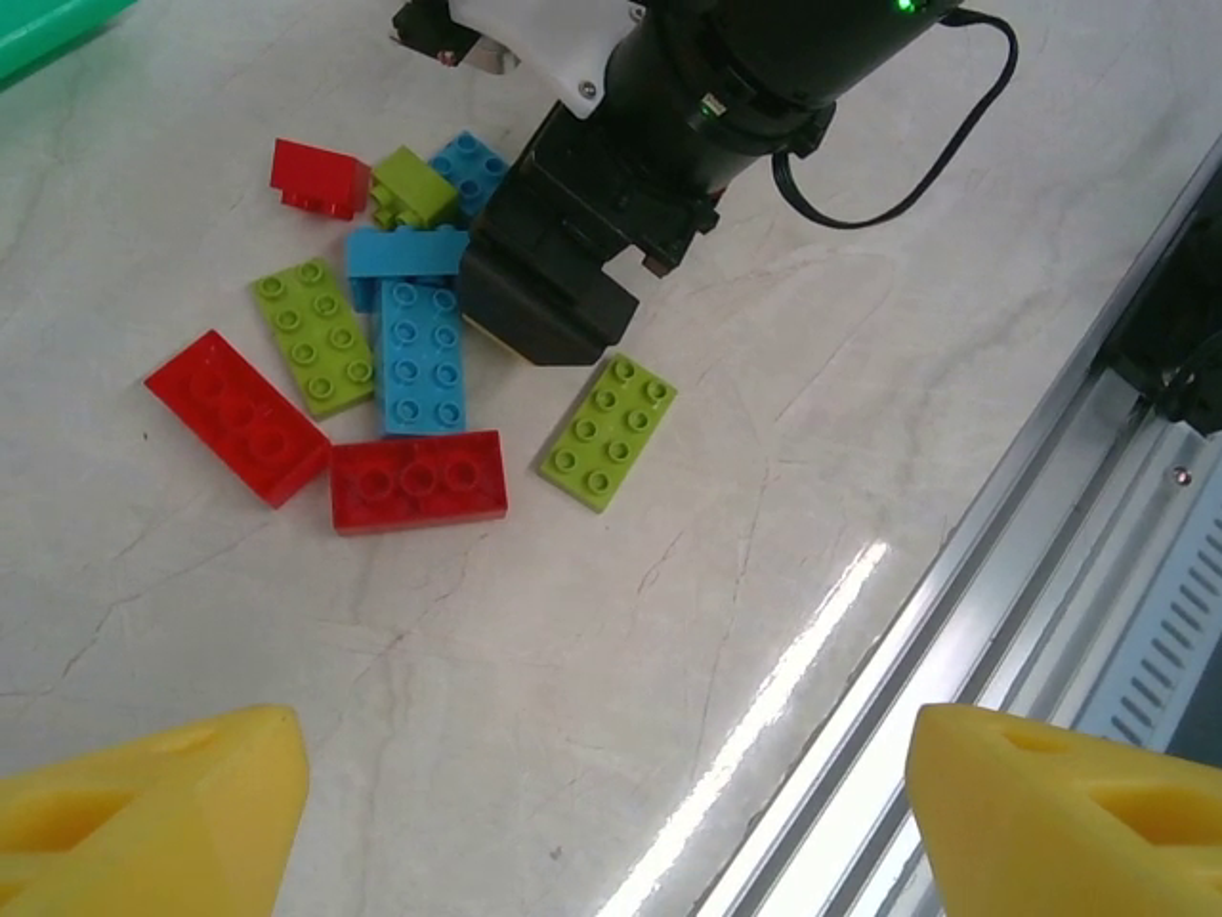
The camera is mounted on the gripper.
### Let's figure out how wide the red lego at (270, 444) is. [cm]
Around 3.1 centimeters

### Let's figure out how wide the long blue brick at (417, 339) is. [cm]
Around 3.3 centimeters

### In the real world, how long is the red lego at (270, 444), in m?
Around 0.066 meters

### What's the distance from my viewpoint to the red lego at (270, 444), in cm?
Around 27.6 centimeters

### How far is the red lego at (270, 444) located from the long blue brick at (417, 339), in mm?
Around 68 millimeters

